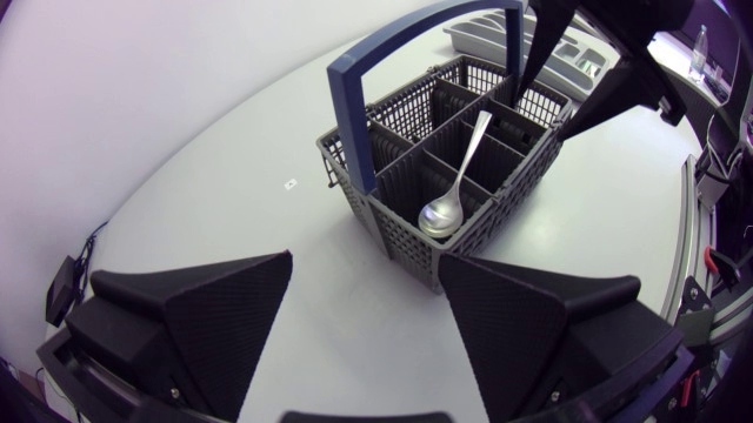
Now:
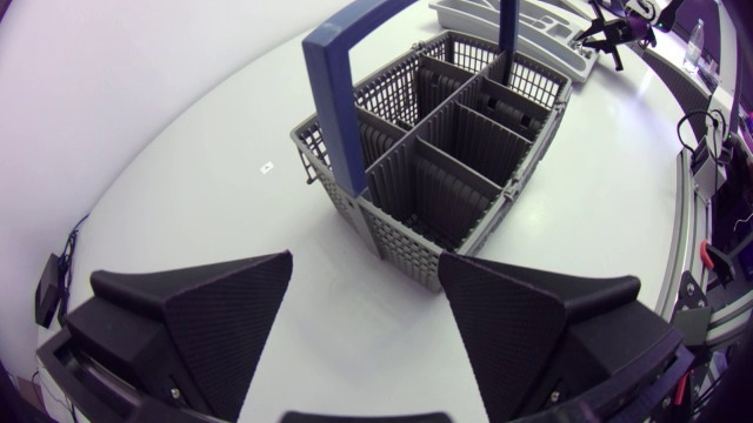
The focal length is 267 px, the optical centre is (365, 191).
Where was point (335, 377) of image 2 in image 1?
[344, 372]
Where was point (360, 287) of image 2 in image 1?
[372, 288]
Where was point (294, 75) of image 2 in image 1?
[316, 94]
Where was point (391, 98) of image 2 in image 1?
[407, 115]
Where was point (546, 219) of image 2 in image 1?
[549, 229]
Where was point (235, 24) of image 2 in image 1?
[260, 42]
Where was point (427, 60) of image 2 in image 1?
[441, 82]
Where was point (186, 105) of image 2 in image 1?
[211, 117]
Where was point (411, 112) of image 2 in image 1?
[426, 129]
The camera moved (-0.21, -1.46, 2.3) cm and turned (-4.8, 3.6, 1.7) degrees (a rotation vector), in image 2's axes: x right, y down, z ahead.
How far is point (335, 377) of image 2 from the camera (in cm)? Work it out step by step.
Match in image 1: (344, 372)
Lens distortion: too large to triangulate
Depth ≈ 19.4 cm
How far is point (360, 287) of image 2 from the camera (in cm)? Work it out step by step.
Match in image 1: (372, 288)
Lens distortion: small
Without the rotation = (372, 288) rotated by (4.8, -3.6, -1.7) degrees = (358, 263)
Parallax in y = 263 − 287 = -24 px
Pixels from centre = 263 − 191 = 72 px
Depth = (focal length × move down − pixels from centre × move ahead) ÷ parallax = (267 × (-1.46) − 72 × 2.3) ÷ (-24) = (-389.82 − 165.6) ÷ (-24) = -555.42 ÷ (-24) = 23.1 cm
